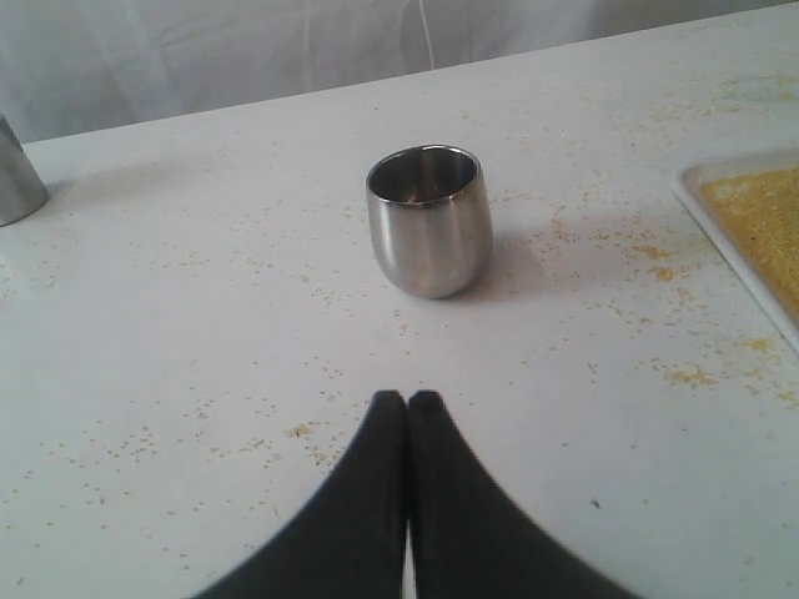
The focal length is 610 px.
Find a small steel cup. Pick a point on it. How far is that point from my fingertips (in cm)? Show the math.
Where the fingertips would meet: at (406, 435), depth ≈ 12.0 cm
Small steel cup: at (426, 190), depth ≈ 39.1 cm
Forward = object depth - fingertip depth = 39.1 - 12.0 = 27.1 cm
Right of the fingertips ≈ 1.7 cm
Down from the fingertips ≈ -8.4 cm
Distance = sqrt(forward^2 + right^2 + down^2) = sqrt(27.1^2 + 1.7^2 + (-8.4)^2) = 28.4 cm
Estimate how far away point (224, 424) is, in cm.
32.0
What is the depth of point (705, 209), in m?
0.399
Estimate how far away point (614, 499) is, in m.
0.255
